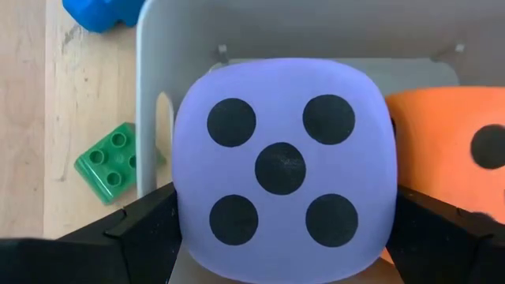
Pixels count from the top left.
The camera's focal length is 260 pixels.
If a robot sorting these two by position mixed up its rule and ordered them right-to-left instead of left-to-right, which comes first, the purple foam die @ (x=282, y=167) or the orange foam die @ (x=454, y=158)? the orange foam die
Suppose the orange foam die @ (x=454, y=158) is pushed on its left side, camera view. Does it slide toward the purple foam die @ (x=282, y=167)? no
